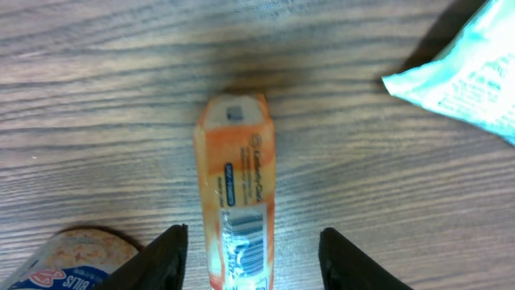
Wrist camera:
For someone facing the lens head-on, which arm, left or right, could reach the pale green packet located at (x=460, y=87) without crossing their body?

Left

Trimming the picture strip by strip from its top, does the pale green packet located at (x=460, y=87) survive longer than the orange packet located at (x=235, y=142)?

No

After a quarter turn clockwise, is the orange packet located at (x=235, y=142) below or above the pale green packet located at (x=460, y=87)?

Above

